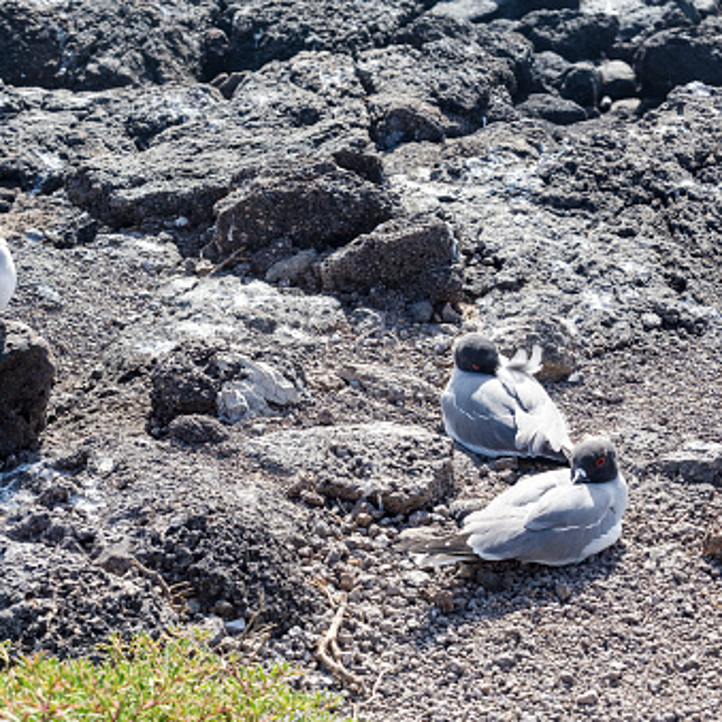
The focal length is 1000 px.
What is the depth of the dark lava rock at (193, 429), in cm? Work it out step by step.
Edges: (167, 431), (225, 428)
Real span: about 31.5 cm
Span in pixels = sqrt((225 - 167)^2 + (431 - 428)^2) = 58 px
Depth = focal length * real span / span in pixels = 1000 * 31.5 / 58 = 543.1 cm
